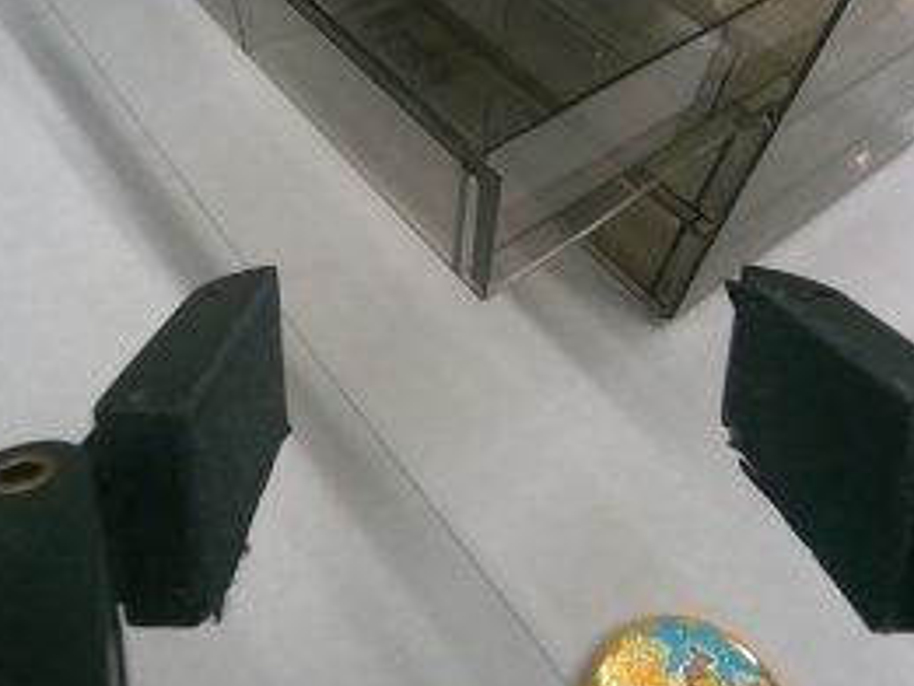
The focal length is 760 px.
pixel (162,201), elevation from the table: 0.000 meters.
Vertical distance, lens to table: 0.169 meters.
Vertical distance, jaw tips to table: 0.075 meters.
